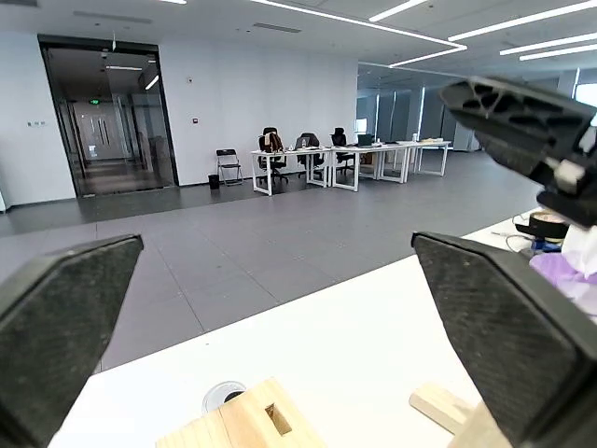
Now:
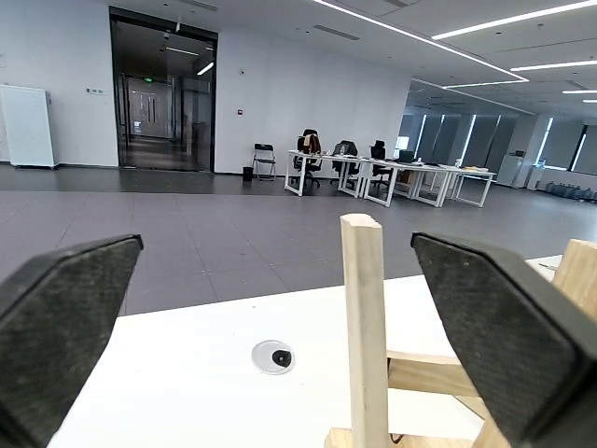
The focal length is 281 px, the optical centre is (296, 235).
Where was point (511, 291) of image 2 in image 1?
on the gripper
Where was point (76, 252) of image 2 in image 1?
on the gripper
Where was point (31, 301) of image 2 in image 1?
on the gripper
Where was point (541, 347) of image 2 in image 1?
on the gripper
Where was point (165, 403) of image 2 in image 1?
out of view
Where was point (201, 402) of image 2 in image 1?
out of view
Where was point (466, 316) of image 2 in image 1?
on the gripper
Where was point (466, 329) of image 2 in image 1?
on the gripper
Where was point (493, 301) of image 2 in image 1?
on the gripper
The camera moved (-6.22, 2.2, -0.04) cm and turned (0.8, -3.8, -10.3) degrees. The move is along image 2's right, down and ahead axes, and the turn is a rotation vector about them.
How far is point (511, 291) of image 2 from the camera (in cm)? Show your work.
Same point in image 1: it moves with the camera, so can't triangulate
Depth ≈ 5.5 cm
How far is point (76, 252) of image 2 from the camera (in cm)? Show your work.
Same point in image 1: it moves with the camera, so can't triangulate
Depth ≈ 6.8 cm
